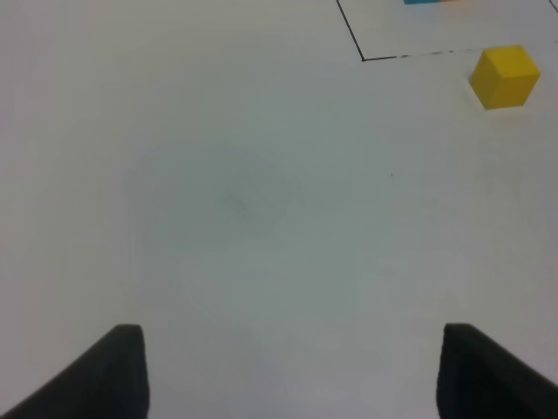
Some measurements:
Hey, how wide's the yellow cube at (505, 78)?
about 2.4 inches
